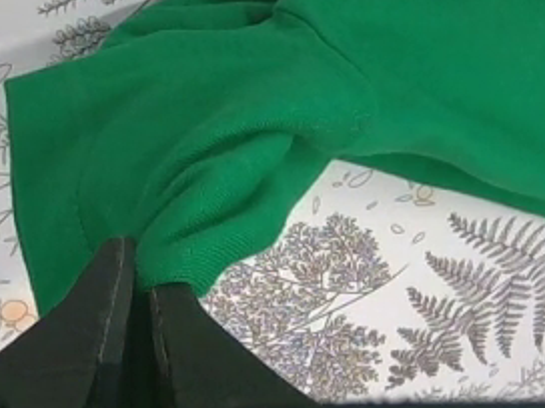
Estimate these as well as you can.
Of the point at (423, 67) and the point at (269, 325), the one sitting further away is the point at (269, 325).
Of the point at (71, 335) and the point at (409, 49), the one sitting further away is the point at (409, 49).
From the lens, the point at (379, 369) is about 37.6cm away.
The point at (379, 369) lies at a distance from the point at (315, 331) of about 4.4cm.
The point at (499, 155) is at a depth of 32.8cm.
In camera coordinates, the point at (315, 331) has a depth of 35.1cm.
